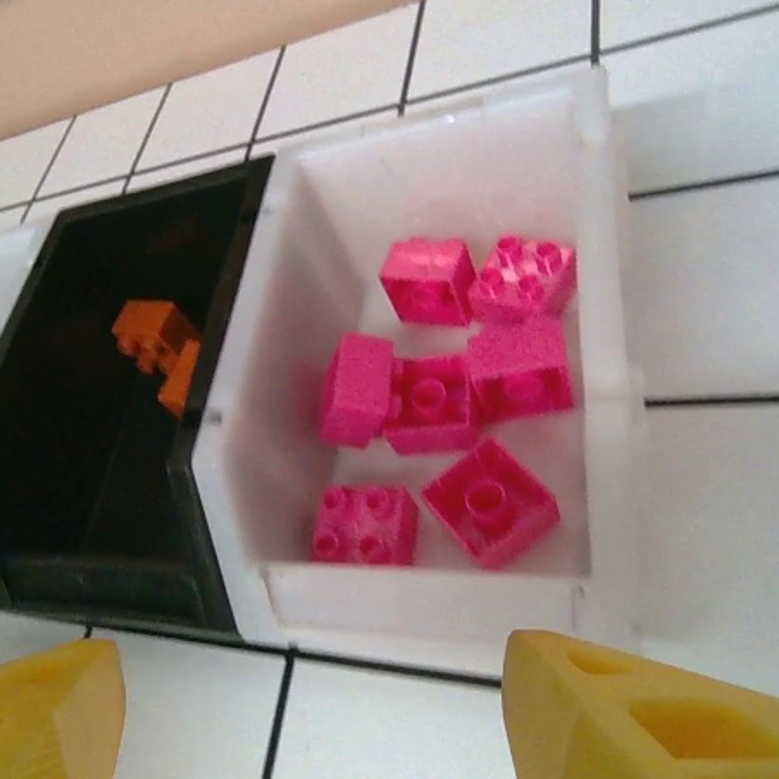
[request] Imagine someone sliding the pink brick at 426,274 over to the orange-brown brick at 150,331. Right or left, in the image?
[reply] Left
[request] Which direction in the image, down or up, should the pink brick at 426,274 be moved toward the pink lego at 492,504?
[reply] Down
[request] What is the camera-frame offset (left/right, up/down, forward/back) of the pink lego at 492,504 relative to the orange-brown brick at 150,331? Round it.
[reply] Right: 13 cm, then down: 7 cm, then back: 10 cm
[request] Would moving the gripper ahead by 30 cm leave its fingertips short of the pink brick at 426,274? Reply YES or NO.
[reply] NO
